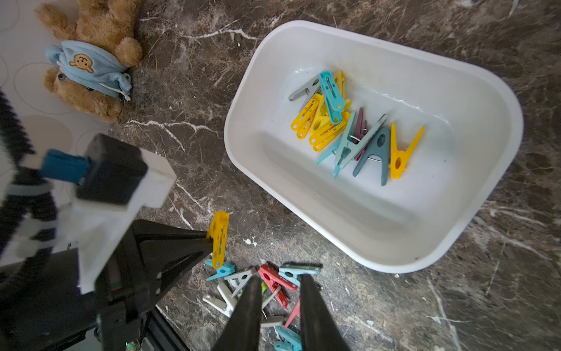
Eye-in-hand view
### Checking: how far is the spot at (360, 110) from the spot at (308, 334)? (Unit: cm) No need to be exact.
22 centimetres

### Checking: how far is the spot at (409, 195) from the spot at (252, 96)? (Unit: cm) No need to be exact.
21 centimetres

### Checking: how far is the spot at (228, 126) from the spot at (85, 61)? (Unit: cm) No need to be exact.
42 centimetres

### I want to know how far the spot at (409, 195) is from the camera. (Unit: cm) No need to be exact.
21 centimetres

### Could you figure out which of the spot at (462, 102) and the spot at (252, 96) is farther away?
the spot at (252, 96)

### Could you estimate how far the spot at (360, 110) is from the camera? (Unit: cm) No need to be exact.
23 centimetres

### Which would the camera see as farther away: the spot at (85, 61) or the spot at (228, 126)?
the spot at (85, 61)

